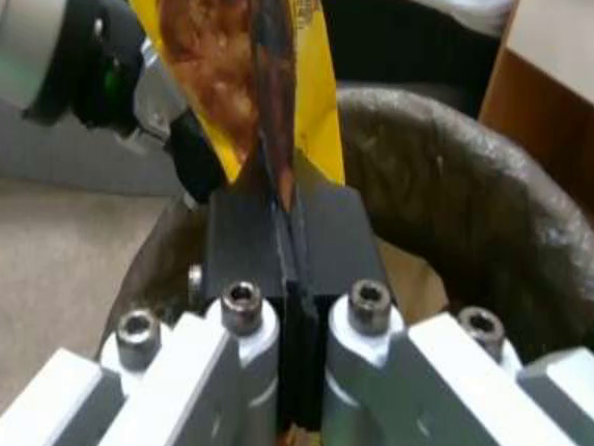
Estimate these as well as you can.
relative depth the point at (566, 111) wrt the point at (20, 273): 42.2 cm
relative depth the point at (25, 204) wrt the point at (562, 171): -31.3 cm
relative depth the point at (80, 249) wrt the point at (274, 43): 65.0 cm
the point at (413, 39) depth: 97.7 cm
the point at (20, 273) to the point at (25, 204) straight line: 13.1 cm
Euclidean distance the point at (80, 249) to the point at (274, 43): 73.6 cm
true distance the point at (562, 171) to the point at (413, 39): 40.2 cm
